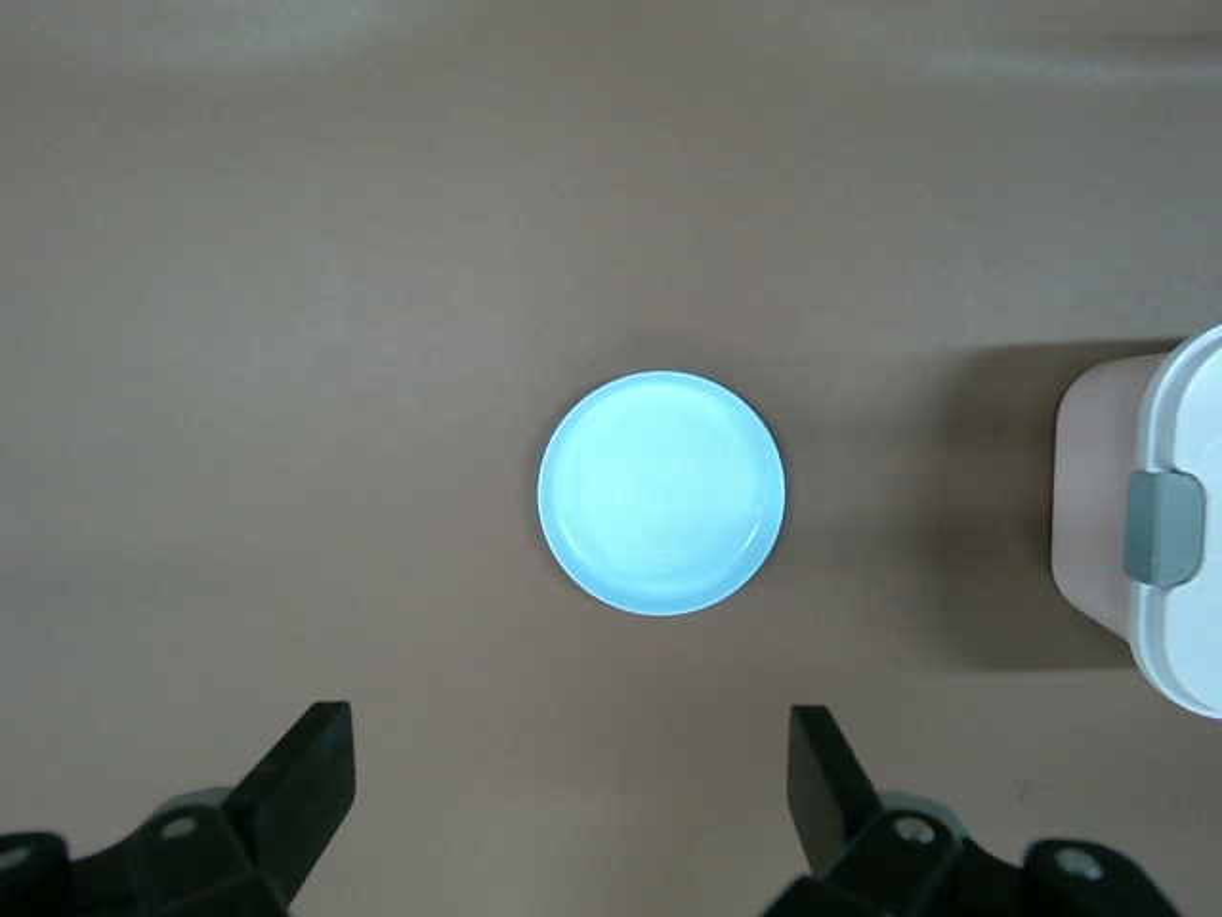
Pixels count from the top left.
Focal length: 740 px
[request] How far back from the lens is the white box at 1186,432?
A. 24.5 centimetres B. 41.0 centimetres
[reply] B
[request] What's the actual width across the light blue plate at 659,493?
A. 12.6 centimetres B. 18.8 centimetres
[reply] B
[request] Give the depth of the light blue plate at 659,493 relative to the camera.
A. 80.6 centimetres B. 57.0 centimetres C. 113.8 centimetres
[reply] B
[request] Quick check: how far is the white box at 1186,432 from the light blue plate at 659,493?
A. 15.6 centimetres B. 70.1 centimetres C. 7.3 centimetres D. 33.0 centimetres
[reply] D
